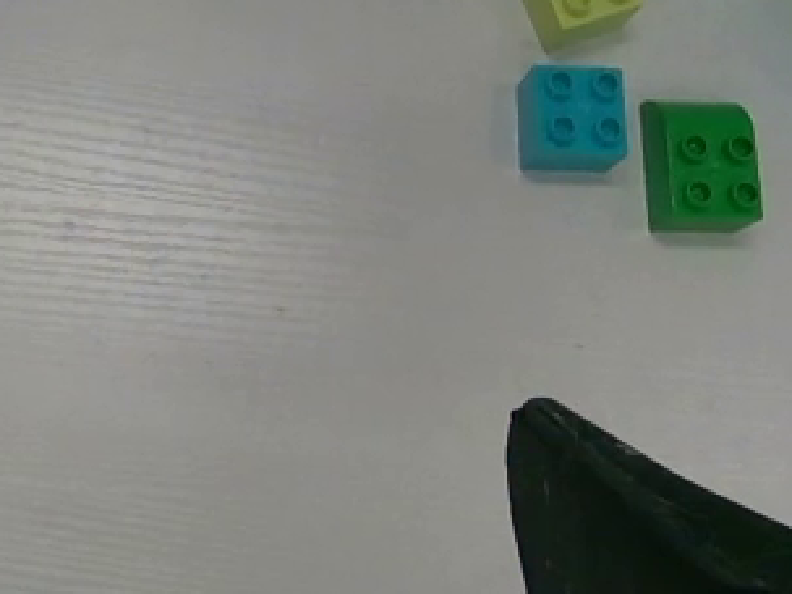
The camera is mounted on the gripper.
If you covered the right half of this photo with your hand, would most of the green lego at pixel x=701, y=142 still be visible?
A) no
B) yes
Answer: A
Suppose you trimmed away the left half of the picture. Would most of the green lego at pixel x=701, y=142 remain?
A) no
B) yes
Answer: B
